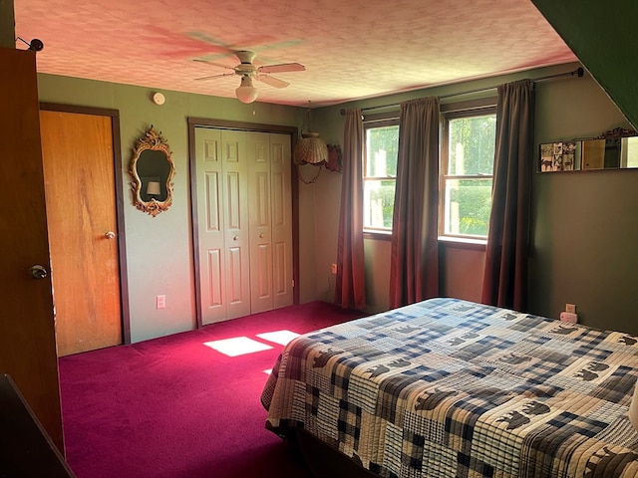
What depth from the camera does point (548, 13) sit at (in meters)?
0.77

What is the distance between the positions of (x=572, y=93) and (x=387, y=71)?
1.34 m

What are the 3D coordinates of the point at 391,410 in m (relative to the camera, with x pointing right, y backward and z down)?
(0.29, -1.89, 0.68)

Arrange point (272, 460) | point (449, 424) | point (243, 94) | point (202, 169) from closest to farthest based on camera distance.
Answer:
point (449, 424) → point (272, 460) → point (243, 94) → point (202, 169)

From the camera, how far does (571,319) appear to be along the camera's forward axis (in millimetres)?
3545

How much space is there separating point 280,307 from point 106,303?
1.93 m

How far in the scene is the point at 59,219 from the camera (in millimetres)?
3799

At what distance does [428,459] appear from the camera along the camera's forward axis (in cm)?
175

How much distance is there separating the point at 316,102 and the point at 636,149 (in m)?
3.02

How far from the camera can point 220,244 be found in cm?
486

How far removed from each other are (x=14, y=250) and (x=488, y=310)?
2.60 m

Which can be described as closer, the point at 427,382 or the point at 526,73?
the point at 427,382

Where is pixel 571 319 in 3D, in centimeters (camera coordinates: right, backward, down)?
(188, -354, 60)

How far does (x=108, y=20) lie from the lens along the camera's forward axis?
245cm

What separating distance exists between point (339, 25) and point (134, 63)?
1602 millimetres

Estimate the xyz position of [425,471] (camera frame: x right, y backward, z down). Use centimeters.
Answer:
(39, -175, 86)

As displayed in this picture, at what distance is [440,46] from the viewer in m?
3.01

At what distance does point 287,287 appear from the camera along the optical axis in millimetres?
5484

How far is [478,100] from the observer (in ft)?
13.0

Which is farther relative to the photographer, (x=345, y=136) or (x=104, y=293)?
(x=345, y=136)

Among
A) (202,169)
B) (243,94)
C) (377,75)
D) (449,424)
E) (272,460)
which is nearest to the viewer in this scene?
(449,424)

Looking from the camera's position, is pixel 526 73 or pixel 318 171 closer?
pixel 526 73

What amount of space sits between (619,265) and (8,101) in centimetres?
373
